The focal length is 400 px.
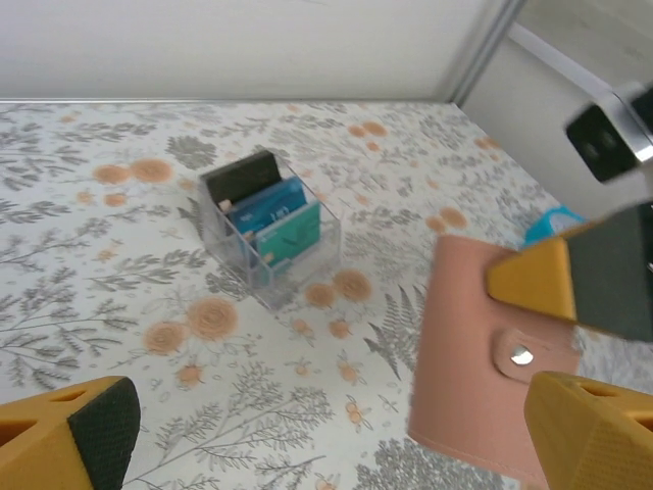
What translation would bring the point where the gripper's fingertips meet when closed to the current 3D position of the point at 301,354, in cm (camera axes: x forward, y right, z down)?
(25.7, -2.0, 6.1)

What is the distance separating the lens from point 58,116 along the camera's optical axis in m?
0.449

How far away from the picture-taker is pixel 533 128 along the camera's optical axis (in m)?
0.798

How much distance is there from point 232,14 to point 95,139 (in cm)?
25.7

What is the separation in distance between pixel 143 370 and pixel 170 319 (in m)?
0.048

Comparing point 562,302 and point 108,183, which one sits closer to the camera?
point 562,302

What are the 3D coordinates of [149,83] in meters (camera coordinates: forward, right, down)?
(0.563, -0.244, -0.229)

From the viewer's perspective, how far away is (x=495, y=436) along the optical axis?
183 millimetres

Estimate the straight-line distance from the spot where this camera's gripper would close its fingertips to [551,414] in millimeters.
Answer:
47

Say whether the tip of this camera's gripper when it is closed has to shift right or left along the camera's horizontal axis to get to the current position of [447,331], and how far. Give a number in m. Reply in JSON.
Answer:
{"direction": "right", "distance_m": 0.061}

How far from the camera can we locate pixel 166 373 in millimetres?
306

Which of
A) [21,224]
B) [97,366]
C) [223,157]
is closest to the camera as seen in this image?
[97,366]

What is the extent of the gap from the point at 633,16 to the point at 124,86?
0.792m

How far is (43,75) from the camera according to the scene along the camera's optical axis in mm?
489

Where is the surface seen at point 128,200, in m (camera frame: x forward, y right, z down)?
(0.402, -0.195, -0.045)

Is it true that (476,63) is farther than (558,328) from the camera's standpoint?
Yes

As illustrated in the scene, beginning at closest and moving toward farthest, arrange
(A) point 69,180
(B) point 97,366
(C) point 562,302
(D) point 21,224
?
(C) point 562,302, (B) point 97,366, (D) point 21,224, (A) point 69,180

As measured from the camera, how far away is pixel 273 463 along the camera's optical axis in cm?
28.7

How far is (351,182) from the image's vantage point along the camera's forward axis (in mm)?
536

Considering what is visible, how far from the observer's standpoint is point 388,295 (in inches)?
16.74

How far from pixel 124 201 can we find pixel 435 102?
2.118 ft

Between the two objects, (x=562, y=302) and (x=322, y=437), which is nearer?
(x=562, y=302)

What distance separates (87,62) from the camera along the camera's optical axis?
0.505 meters

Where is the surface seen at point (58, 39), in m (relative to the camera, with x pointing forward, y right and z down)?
(0.471, -0.312, -0.244)

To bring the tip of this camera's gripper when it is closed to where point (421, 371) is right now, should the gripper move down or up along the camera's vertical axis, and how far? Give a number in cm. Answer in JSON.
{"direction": "down", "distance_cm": 3.0}

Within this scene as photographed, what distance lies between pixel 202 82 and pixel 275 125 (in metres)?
0.139

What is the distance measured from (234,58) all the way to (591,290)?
0.573m
